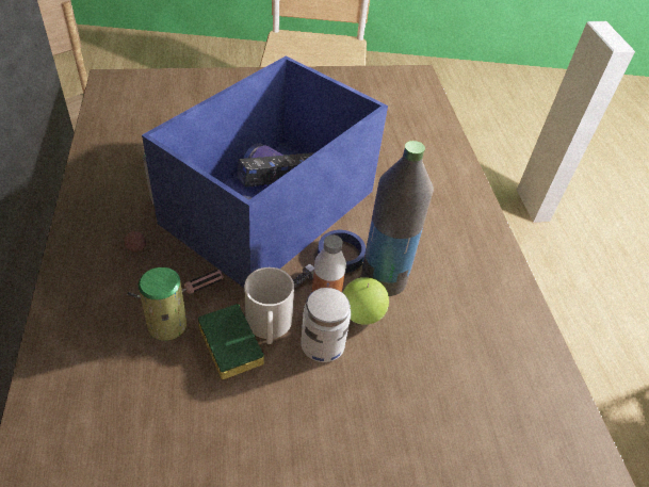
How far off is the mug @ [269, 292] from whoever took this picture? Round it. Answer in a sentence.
It's about 1.05 m away.
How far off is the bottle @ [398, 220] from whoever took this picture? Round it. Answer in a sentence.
It's about 0.96 m away.
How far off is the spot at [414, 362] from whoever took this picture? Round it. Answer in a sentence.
It's about 1.01 m away.
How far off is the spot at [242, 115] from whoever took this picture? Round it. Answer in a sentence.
It's about 1.21 m away.
